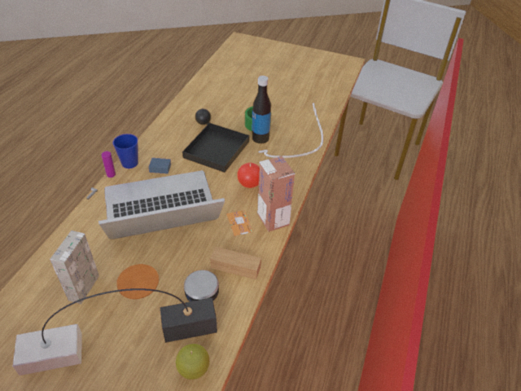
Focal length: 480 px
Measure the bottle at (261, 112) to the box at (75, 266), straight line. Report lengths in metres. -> 0.74
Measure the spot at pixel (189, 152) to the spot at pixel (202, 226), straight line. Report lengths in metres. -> 0.32
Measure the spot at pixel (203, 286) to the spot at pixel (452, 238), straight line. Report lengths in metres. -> 1.73
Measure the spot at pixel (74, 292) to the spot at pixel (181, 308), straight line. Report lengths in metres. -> 0.26
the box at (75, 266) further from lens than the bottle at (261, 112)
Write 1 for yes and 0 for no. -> 0
